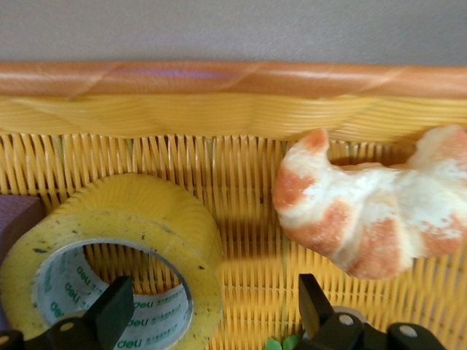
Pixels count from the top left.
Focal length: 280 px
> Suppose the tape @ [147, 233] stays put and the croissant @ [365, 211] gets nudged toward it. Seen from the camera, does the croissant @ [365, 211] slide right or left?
left
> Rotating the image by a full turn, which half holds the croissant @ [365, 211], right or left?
right
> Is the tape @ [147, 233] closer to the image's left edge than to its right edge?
yes
